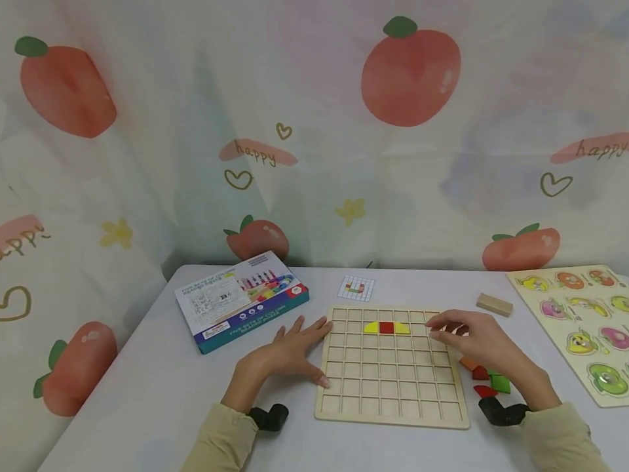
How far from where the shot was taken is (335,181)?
1.922ft

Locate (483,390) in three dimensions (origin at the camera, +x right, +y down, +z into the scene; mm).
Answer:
(261, 265, 470)

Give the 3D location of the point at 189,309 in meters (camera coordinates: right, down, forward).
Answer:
(-0.239, 0.157, 0.626)

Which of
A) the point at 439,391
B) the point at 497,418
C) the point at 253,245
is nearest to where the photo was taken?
the point at 497,418

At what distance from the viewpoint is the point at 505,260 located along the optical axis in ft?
2.206

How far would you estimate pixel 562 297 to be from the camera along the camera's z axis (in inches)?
23.17

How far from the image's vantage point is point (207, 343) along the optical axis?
1.883ft

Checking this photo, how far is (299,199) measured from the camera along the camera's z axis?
25.10 inches

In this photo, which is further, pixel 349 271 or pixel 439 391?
pixel 349 271

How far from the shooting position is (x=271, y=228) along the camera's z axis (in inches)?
28.58

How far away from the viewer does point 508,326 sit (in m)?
0.554

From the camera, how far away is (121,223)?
25.42 inches

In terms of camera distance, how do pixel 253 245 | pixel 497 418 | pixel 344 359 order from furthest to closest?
1. pixel 253 245
2. pixel 344 359
3. pixel 497 418

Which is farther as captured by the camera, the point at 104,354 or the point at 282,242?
the point at 282,242

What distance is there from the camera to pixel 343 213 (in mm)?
615

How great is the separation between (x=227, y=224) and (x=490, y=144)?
548 mm

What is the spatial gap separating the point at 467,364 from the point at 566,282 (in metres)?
0.321

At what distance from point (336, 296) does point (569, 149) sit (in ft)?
1.662

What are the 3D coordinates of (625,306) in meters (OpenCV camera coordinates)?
(0.592, 0.149, 0.559)

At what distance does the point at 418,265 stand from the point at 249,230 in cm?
40.0

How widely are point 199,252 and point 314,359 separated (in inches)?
16.05

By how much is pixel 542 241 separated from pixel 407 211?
0.296m

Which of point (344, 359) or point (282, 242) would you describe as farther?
point (282, 242)
